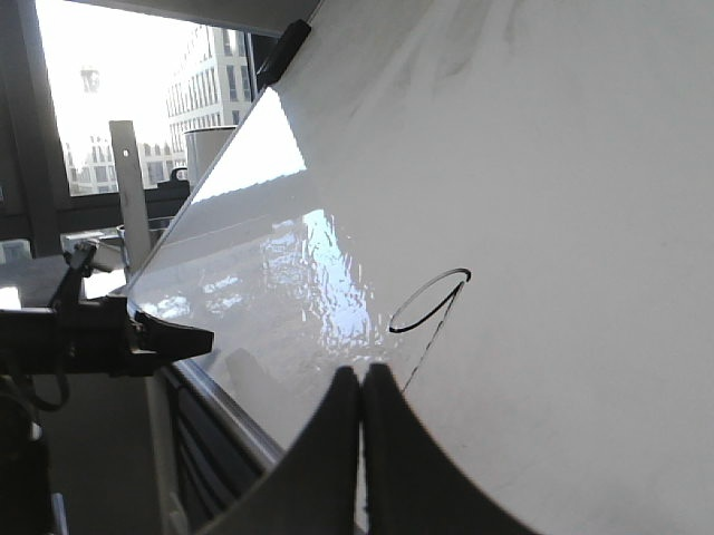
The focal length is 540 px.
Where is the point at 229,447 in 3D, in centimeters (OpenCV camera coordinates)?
(-11.5, 16.6, 47.7)

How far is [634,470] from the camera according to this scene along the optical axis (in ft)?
0.76

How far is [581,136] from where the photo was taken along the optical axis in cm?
34.9

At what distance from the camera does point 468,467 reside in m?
0.29

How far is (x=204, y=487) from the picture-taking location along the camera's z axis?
2.007 ft

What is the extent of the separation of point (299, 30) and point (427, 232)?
0.66 m

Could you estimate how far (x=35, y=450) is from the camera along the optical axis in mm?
441

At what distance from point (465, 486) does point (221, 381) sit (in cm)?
51.6

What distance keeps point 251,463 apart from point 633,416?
290 mm

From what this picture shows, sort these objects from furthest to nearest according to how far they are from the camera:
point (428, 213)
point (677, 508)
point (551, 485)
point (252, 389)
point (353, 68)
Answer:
point (353, 68) → point (252, 389) → point (428, 213) → point (551, 485) → point (677, 508)

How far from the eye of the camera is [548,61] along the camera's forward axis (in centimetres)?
41.2

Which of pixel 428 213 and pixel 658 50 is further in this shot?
pixel 428 213

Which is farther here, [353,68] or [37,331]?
[353,68]

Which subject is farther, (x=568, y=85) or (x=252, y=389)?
(x=252, y=389)

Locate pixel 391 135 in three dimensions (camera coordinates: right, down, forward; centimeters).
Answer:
(3.0, -12.0, 54.3)

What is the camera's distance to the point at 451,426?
308 millimetres

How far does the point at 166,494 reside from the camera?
1.14 m

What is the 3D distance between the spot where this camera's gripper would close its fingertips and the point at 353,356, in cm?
29.5

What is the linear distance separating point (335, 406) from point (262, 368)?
1.405 feet

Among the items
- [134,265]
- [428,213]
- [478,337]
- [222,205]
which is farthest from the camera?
[134,265]

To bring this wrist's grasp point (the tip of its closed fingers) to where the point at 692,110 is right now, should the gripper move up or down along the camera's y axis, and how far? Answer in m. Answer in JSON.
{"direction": "up", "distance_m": 0.110}

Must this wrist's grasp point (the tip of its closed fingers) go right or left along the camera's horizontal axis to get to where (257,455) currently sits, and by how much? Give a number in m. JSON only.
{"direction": "left", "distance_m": 0.081}

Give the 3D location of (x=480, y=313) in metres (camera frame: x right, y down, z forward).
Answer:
(0.073, 0.036, 0.337)

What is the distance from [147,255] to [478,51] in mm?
757

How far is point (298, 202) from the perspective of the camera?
63.5cm

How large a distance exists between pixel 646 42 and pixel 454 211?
0.16m

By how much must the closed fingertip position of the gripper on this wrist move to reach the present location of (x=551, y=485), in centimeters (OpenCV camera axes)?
(8.7, 7.3, 13.5)
